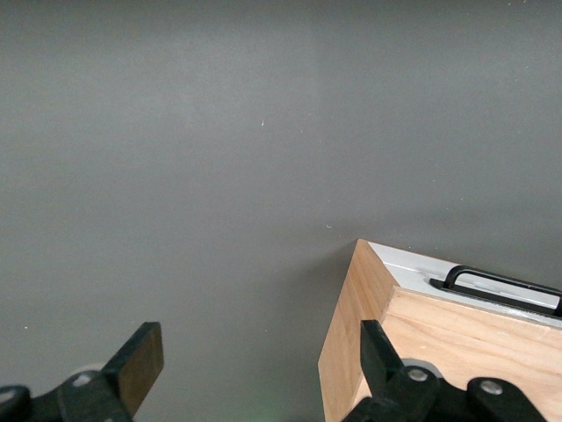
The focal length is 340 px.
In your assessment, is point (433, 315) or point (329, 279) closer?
point (433, 315)

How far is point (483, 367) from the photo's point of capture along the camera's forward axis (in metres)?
0.405

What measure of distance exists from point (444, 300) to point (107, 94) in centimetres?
57.6

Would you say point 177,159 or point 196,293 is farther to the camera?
point 196,293

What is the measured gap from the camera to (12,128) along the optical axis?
22.12 inches

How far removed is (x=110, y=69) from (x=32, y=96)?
0.138 m

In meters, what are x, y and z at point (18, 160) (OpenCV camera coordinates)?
(-0.452, -0.092, 0.574)

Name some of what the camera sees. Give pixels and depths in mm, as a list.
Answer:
- handle (500, 281): 432 mm

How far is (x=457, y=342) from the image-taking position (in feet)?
1.306

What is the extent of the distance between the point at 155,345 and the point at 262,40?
19.65 inches

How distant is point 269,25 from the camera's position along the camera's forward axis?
51.9cm

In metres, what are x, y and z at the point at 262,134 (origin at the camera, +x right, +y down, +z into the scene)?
(-0.035, -0.132, 0.557)

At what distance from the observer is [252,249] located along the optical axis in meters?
0.604

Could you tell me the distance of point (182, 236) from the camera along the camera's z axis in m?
0.601

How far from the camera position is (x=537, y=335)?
0.394 metres

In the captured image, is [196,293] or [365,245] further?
[196,293]

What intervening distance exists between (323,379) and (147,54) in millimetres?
614

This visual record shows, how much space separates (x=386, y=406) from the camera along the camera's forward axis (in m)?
0.086
